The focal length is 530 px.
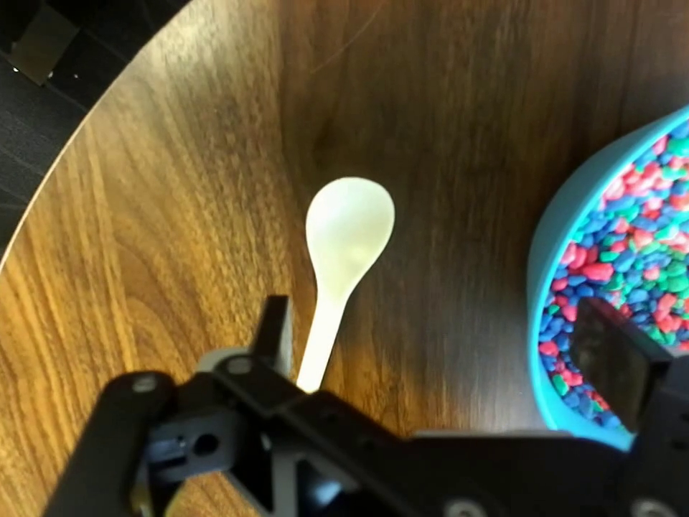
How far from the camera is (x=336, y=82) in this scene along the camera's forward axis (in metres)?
0.214

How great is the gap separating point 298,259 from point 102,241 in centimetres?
8.6

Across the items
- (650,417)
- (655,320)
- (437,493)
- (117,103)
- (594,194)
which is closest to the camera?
(437,493)

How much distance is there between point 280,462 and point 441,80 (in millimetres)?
174

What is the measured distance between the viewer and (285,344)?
0.139 m

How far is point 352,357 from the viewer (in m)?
0.265

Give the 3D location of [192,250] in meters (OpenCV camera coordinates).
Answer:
(-0.068, -0.004, 0.233)

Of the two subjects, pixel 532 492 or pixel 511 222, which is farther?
pixel 511 222

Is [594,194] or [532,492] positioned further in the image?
[594,194]

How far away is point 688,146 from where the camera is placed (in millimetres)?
183

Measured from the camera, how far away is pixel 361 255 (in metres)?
0.236

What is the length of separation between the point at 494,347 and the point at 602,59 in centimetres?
14.1

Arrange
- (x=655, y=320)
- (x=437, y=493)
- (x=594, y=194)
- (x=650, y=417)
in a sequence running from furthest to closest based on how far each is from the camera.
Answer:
(x=655, y=320), (x=594, y=194), (x=650, y=417), (x=437, y=493)

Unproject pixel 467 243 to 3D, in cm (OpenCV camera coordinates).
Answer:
(5.8, -0.7, 24.9)

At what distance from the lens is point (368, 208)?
0.230m

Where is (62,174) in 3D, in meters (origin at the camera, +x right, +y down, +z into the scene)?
(-0.116, -0.035, 0.214)

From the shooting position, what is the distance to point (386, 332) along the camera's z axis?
26.2 cm

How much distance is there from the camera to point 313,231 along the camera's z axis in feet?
0.758

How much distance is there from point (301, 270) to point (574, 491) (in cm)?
17.2

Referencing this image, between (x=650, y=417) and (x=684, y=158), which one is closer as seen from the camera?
(x=650, y=417)

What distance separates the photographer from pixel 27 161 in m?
1.197

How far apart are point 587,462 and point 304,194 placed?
164 millimetres

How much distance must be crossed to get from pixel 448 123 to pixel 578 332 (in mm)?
106
